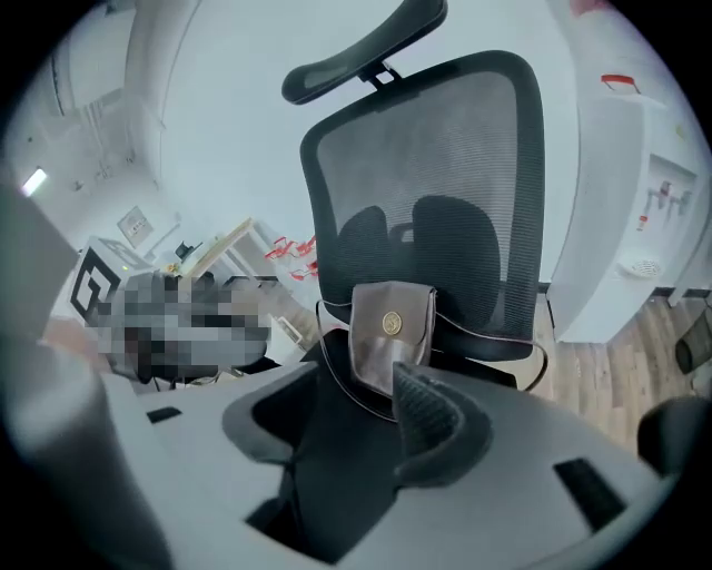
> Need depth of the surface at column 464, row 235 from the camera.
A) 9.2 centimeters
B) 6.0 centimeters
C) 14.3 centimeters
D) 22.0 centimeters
D
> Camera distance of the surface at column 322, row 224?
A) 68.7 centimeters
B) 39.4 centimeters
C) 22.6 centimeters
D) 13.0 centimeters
B
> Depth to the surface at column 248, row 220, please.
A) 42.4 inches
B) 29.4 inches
A
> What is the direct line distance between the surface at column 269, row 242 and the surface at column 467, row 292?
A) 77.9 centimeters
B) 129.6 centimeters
B
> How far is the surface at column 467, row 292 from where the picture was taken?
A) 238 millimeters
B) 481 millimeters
A
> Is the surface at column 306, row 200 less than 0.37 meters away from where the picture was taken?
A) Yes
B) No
B
